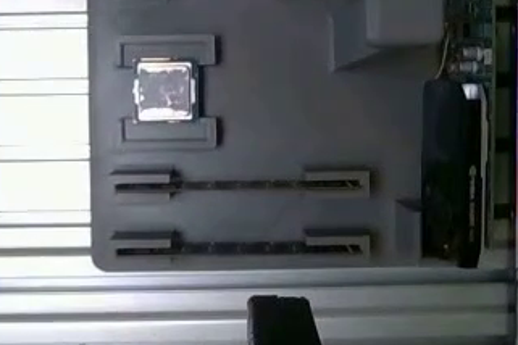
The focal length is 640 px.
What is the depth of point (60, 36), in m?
0.376
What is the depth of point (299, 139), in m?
0.369
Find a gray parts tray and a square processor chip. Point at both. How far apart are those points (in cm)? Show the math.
Gray parts tray: pixel (292, 170), depth ≈ 36.9 cm
Square processor chip: pixel (163, 84), depth ≈ 35.7 cm
Gap in the image plane ≈ 8.8 cm
Depth gap = 36.9 - 35.7 = 1.2 cm
Straight-line distance = √(gap in the image plane² + depth gap²) = √(8.8² + 1.2²) = 8.9 cm
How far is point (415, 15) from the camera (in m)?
0.234
